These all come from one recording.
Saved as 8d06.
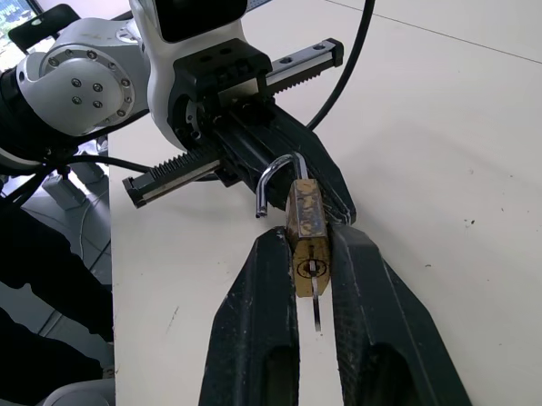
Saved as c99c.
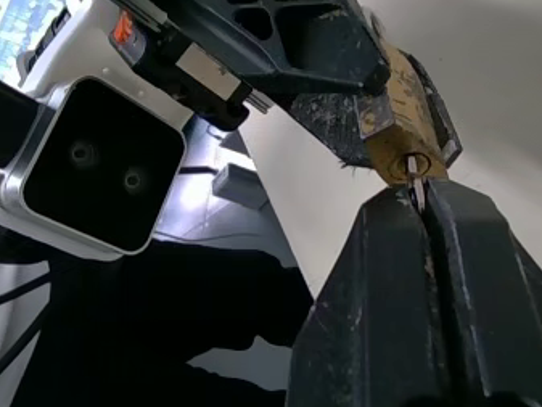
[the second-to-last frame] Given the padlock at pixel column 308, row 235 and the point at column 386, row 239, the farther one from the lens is the point at column 386, row 239.
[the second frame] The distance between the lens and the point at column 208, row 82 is 17 centimeters.
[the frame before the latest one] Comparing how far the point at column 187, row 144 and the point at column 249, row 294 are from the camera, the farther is the point at column 187, row 144.
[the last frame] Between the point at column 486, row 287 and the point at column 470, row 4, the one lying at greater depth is the point at column 470, row 4.
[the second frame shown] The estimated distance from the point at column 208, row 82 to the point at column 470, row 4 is 14 centimeters.
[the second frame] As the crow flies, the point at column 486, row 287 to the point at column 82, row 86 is 14 centimeters.
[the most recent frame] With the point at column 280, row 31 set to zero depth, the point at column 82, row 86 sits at 6 centimeters.
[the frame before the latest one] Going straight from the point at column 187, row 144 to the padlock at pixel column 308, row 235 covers 11 centimeters.
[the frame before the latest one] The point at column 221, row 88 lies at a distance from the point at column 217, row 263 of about 14 centimeters.
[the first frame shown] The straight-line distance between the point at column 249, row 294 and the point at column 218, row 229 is 21 centimeters.
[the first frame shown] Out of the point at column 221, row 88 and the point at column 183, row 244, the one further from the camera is the point at column 183, row 244.
